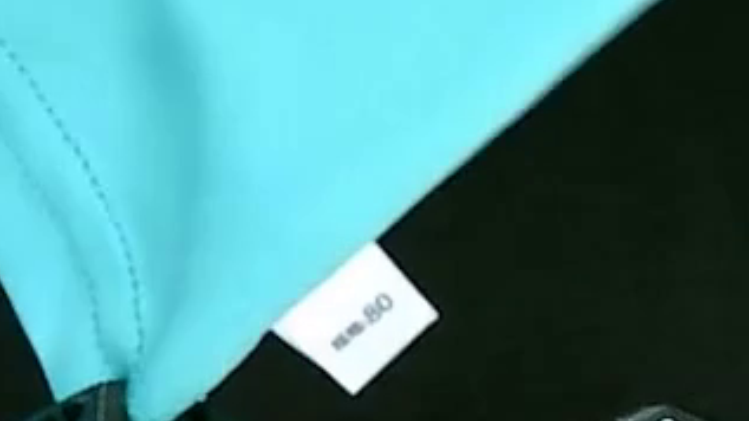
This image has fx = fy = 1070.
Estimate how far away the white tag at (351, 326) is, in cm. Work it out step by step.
Actual span ≈ 2.6 cm
Opposite edges: (314, 360), (406, 278)
Span in pixels = √((406 - 314)² + (360 - 278)²) = 123 px
Depth = focal length × actual span / span in pixels = 1070 × 2.6 / 123 = 22.6 cm
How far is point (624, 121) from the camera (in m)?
0.204
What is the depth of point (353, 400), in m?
0.233
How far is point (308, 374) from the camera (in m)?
0.228
